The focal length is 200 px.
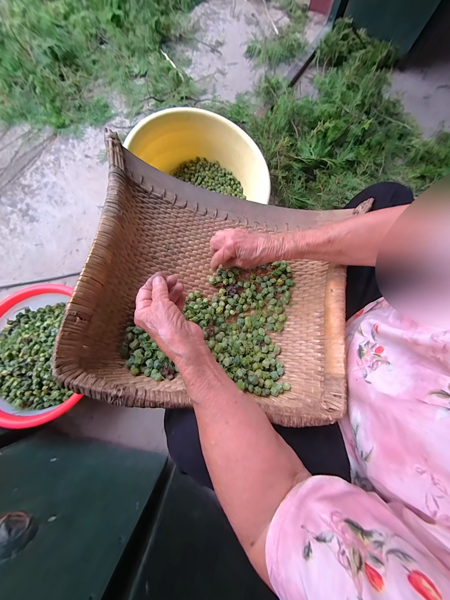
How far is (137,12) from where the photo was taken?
1.052 m

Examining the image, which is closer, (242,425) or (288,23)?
(242,425)

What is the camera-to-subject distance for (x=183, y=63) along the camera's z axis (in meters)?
1.000

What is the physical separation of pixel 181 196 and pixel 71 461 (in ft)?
2.147

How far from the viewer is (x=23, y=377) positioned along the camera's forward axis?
0.525m

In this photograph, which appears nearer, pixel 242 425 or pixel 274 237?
pixel 242 425

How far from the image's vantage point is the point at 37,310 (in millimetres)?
619

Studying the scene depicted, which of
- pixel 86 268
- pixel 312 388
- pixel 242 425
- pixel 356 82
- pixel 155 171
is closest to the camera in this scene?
pixel 242 425

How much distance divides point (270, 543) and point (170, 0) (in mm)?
1999

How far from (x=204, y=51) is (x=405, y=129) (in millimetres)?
1049

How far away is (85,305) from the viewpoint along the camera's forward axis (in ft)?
0.858

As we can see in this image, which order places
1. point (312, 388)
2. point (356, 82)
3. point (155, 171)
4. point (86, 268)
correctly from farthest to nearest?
point (356, 82) → point (155, 171) → point (312, 388) → point (86, 268)

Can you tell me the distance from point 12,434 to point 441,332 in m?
0.861

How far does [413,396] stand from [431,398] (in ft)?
0.051

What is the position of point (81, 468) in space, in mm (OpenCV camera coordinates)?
(-323, 379, 454)

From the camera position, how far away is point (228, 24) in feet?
3.536

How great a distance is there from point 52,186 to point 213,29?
117.4cm

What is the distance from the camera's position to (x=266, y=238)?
0.335m

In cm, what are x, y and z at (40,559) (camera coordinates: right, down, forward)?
(-25.3, 35.7, 27.7)

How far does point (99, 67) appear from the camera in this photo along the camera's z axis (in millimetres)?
1000

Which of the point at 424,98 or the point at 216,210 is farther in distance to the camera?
the point at 424,98

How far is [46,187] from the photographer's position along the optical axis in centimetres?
81.0

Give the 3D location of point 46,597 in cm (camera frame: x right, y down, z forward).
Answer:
(-21.7, 36.2, 24.5)
